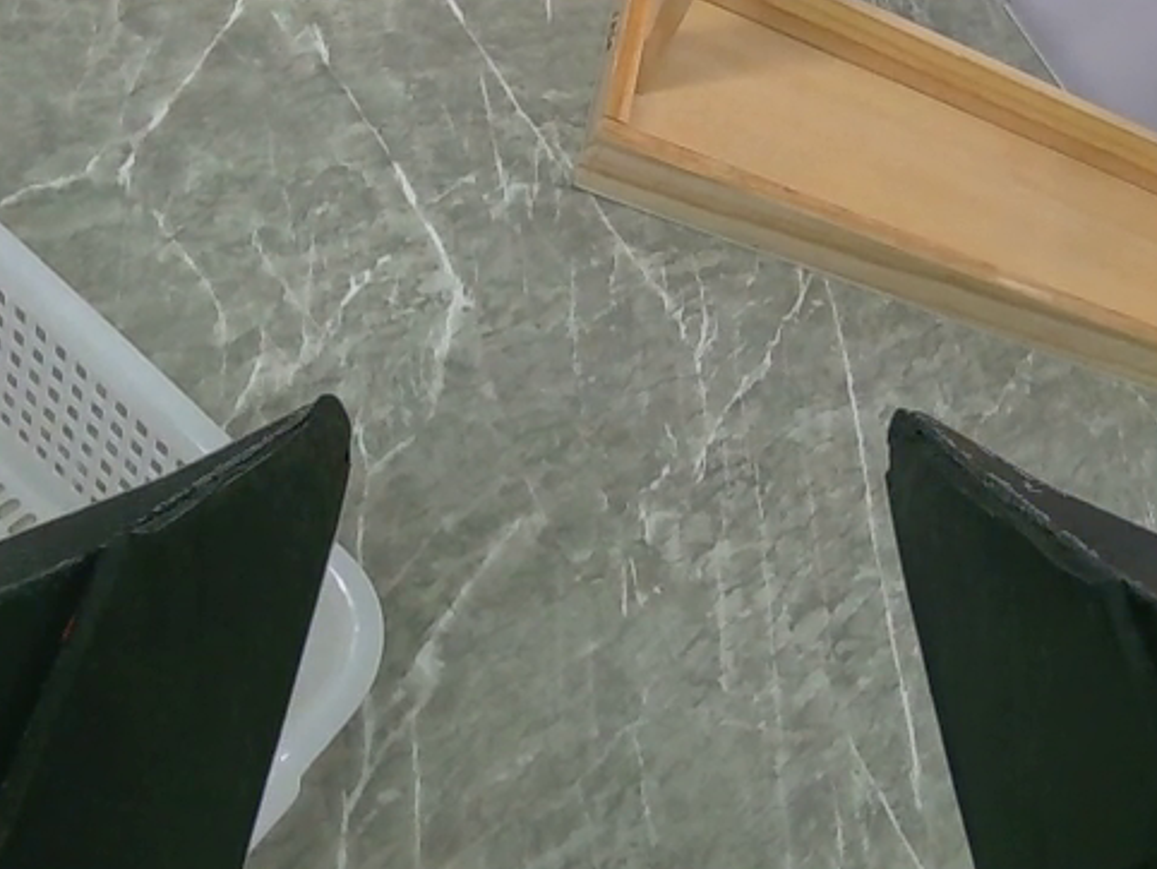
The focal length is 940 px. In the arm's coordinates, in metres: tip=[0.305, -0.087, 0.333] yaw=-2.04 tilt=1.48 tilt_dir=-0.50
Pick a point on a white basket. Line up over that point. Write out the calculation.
White basket: at (27, 416)
Spot straight below the gripper: (363, 744)
Error right in the picture ≈ -0.158 m
Error up in the picture ≈ 0.103 m
Picture right, in the arm's axes = (cos(yaw), sin(yaw)) = (cos(-2.04), sin(-2.04)) = (-0.452, -0.892)
Picture up, in the arm's axes = (-sin(yaw), cos(yaw)) = (0.892, -0.452)
Move = error right × picture right + error up × picture up = -0.158 × (-0.452, -0.892) + 0.103 × (0.892, -0.452) = (0.163, 0.094) m
Goal = tip + move = (0.305, -0.087) + (0.163, 0.094) = (0.468, 0.007) m
Length of the move = √(0.163² + 0.094²) = 0.188 m
Already lined up (within 0.02 m)? 0.188 ≥ 0.02, so no
